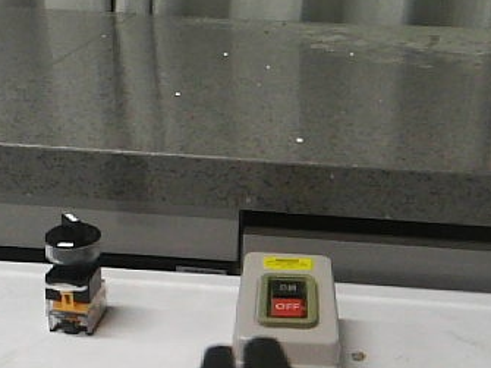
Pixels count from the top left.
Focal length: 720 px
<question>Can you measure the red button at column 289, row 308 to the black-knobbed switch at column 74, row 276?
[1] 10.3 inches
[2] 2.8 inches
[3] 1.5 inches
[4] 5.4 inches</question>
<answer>[4]</answer>
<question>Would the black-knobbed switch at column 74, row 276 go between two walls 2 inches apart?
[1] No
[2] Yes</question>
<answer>[2]</answer>
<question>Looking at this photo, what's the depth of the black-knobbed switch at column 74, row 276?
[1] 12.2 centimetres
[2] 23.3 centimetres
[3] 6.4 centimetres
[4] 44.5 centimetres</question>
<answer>[4]</answer>
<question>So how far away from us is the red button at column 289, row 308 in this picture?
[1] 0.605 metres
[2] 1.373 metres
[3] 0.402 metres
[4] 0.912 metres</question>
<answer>[3]</answer>
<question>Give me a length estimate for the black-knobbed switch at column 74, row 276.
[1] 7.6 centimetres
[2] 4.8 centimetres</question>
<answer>[1]</answer>
